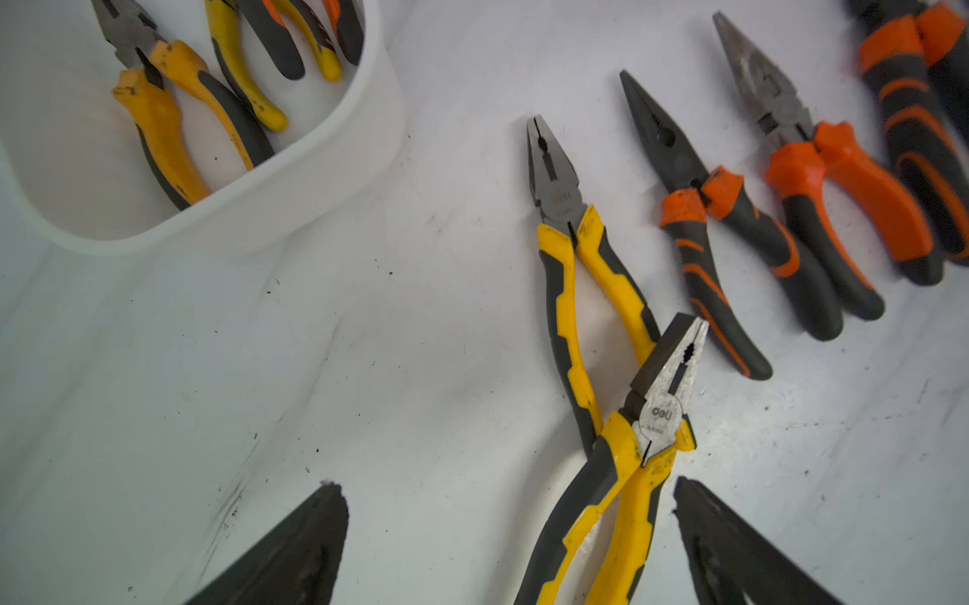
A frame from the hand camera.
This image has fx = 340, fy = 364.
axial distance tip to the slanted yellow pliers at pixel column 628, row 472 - 0.04 m
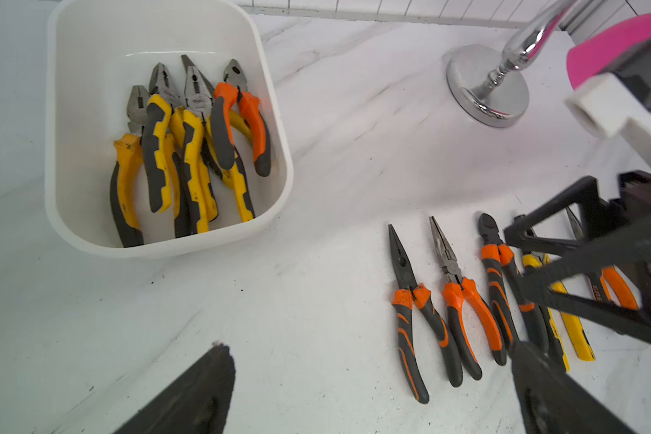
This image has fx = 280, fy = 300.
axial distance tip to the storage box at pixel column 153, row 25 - 0.28 m
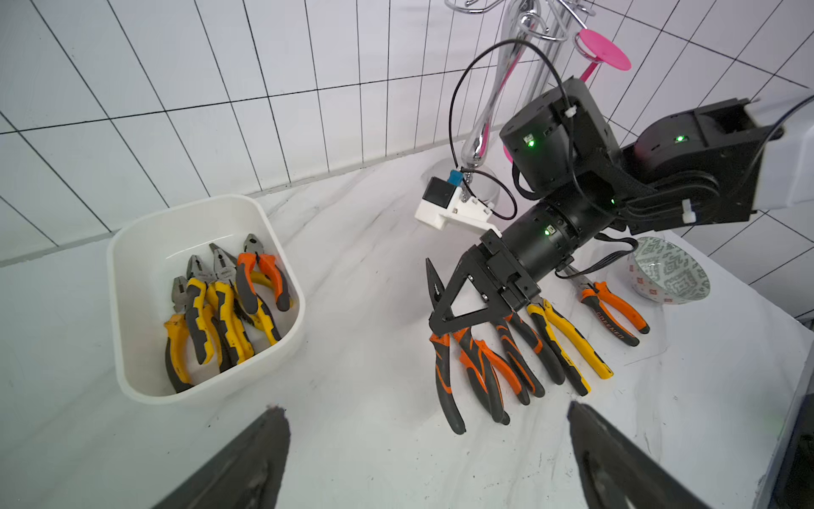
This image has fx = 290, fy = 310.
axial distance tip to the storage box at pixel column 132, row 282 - 0.23 m
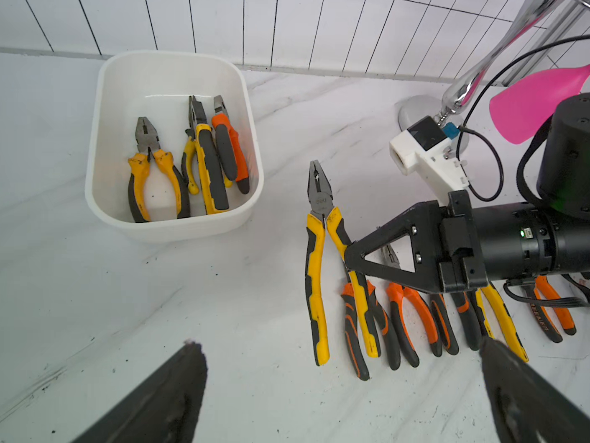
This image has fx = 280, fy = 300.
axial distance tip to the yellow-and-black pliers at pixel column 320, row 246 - 0.13 m
